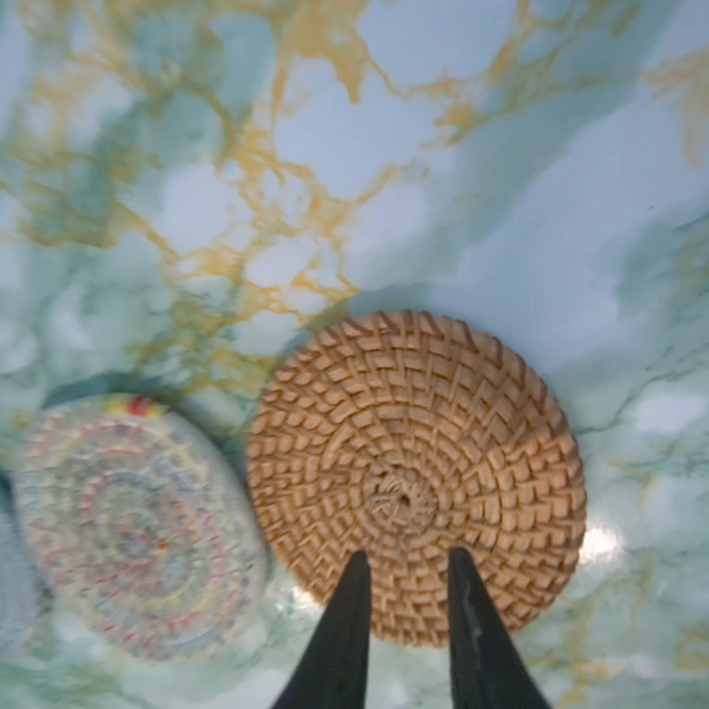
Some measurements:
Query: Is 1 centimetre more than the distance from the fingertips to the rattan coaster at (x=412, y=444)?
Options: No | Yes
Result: No
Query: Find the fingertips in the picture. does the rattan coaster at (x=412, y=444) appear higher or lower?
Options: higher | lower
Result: higher
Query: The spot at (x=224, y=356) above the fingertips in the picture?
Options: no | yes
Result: yes
